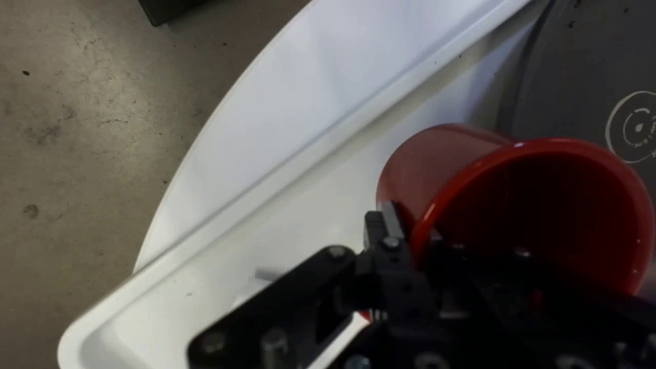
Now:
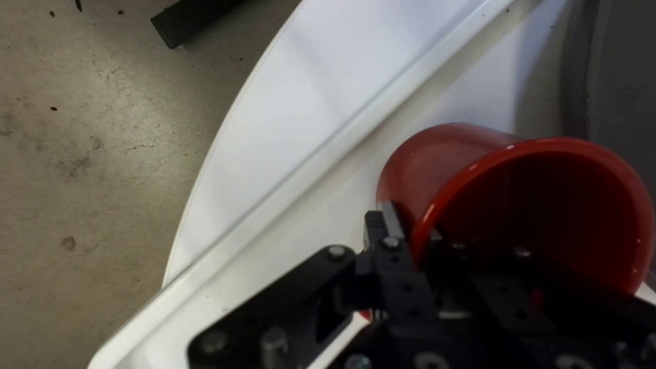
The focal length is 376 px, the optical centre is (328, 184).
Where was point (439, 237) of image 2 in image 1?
on the gripper
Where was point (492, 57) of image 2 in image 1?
[445, 96]
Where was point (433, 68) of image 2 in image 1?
[391, 103]
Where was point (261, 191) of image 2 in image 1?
[231, 193]
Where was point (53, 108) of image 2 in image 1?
[25, 73]
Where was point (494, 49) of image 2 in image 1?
[447, 89]
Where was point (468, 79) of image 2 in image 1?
[422, 112]
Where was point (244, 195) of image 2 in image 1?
[216, 195]
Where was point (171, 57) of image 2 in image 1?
[154, 34]
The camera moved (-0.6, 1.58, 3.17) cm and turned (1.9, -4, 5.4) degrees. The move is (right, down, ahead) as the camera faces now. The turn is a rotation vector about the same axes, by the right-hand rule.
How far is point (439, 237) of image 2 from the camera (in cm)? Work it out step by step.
Same point in image 1: it moves with the camera, so can't triangulate
Depth ~ 13.5 cm
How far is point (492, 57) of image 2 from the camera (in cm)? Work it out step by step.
Same point in image 1: (445, 96)
Lens distortion: small
Without the rotation = (445, 96) rotated by (-1.9, 4, -5.4) degrees = (465, 95)
Parallax in y = 95 - 57 = 38 px
Pixels from centre = 95 - 184 = -89 px
Depth = (focal length * move down - pixels from centre * move ahead) / parallax = (376 * 1.58 - (-89) * 3.17) / 38 = (594.08 - (-282.13)) / 38 = 876.21 / 38 = 23.1 cm
